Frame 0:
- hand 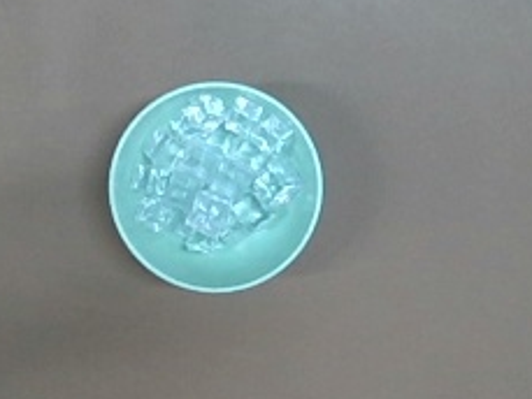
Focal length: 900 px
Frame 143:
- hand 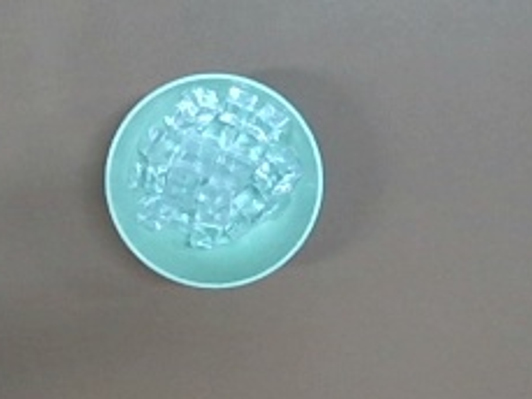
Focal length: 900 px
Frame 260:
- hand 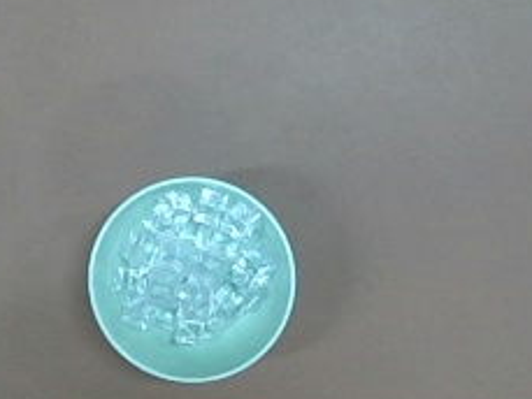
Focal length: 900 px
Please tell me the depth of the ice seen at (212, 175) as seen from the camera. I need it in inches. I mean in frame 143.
22.8
